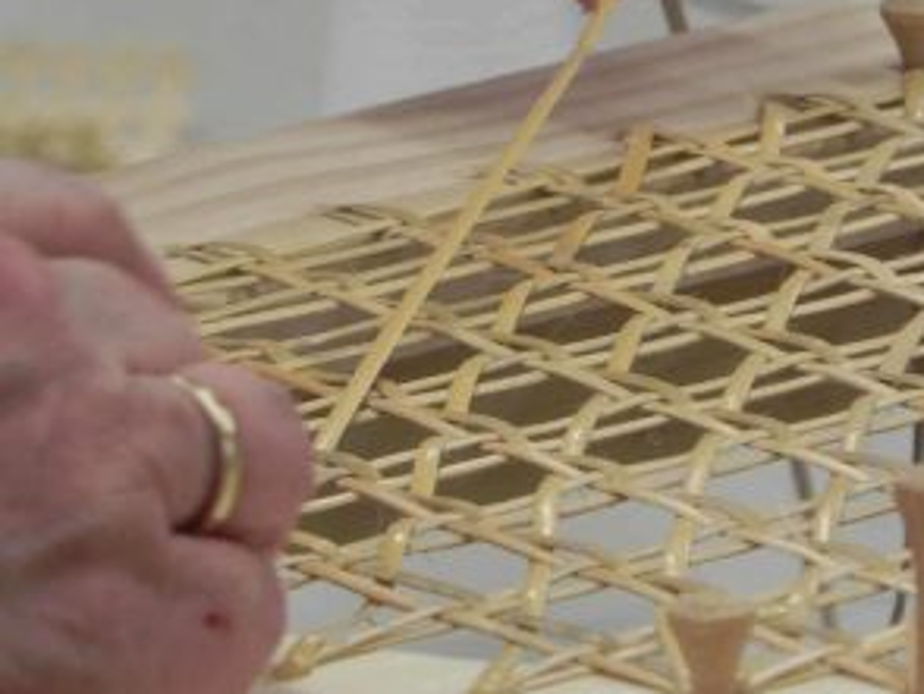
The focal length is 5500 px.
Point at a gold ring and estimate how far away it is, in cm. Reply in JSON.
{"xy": [221, 456], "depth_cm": 79.4}
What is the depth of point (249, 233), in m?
0.958
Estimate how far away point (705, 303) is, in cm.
90.3
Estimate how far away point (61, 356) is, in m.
0.783
